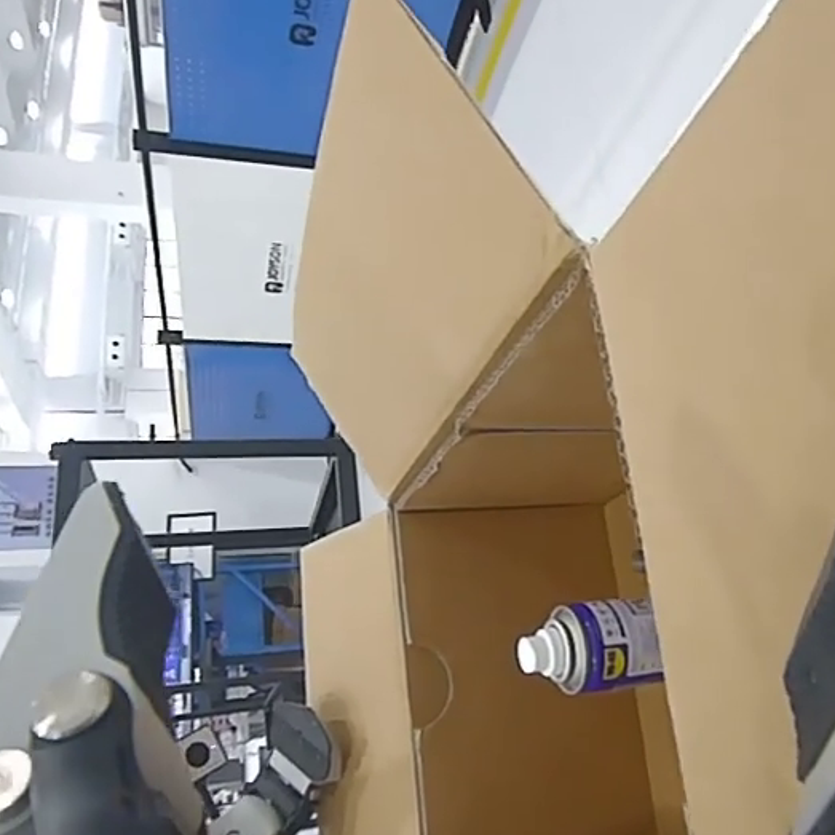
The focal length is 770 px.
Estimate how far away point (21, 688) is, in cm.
8.2
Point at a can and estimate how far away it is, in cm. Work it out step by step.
Position in the image: (596, 647)
Edge pixels: (579, 602), (594, 693)
Span in pixels = √((594 − 579)² + (693 − 602)²) = 92 px
True span ≈ 4.3 cm
Depth = focal length × true span ÷ span in pixels = 770 × 4.3 ÷ 92 = 36.0 cm
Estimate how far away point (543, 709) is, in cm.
46.9
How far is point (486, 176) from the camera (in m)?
0.244
